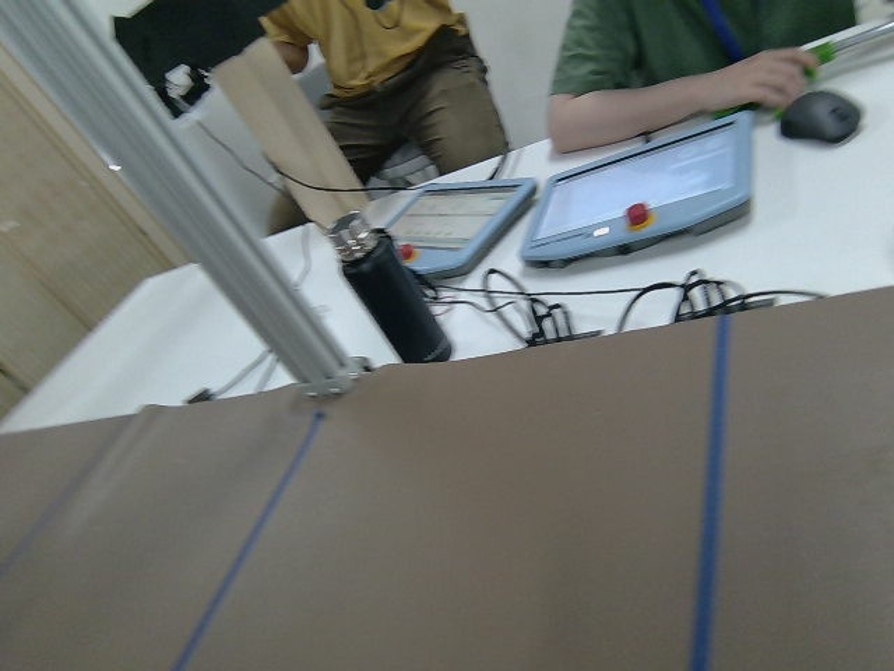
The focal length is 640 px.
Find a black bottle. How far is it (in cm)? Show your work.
Position in the image: (386, 287)
Opposite edges: (366, 305), (412, 277)
Size in pixels = sqrt((412 - 366)^2 + (305 - 277)^2) = 54 px
Real size: about 6.4 cm
Depth = focal length * real size / size in pixels = 640 * 6.4 / 54 = 75.9 cm
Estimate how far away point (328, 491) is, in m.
0.562
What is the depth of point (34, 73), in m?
0.485
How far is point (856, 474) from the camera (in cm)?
37.8
